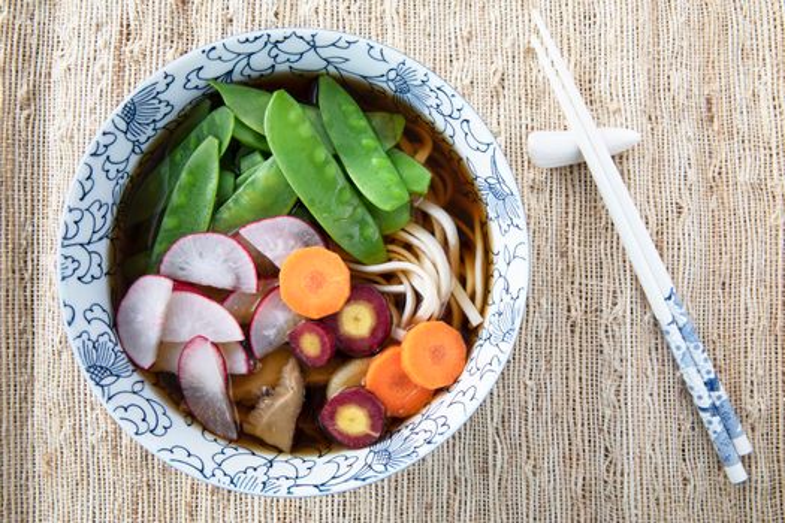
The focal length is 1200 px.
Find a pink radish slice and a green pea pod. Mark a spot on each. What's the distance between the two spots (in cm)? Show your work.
Pink radish slice: at (207, 387), depth ~ 48.2 cm
Green pea pod: at (320, 180), depth ~ 48.4 cm
Offset in the image plane ~ 9.5 cm
Depth offset = 48.4 - 48.2 = 0.2 cm
Distance = sqrt(offset in the image plane**2 + depth offset**2) = sqrt(9.5**2 + 0.2**2) = 9.5 cm
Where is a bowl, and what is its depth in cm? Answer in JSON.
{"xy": [99, 262], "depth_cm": 47.1}
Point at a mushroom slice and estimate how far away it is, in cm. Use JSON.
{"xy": [278, 410], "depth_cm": 49.2}
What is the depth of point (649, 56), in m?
0.560
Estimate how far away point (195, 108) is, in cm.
48.9
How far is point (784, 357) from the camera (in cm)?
55.6
